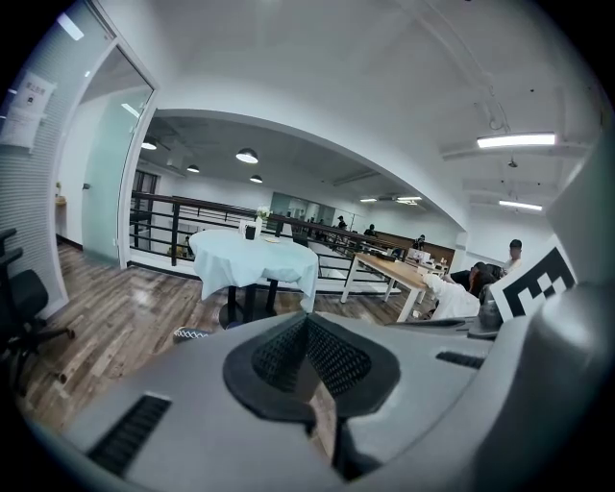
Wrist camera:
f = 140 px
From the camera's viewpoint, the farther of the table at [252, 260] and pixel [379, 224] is pixel [379, 224].
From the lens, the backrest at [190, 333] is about 17.4 cm away.
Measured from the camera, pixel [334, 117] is 164.9 cm away.
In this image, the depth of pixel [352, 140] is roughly 178.8 cm.
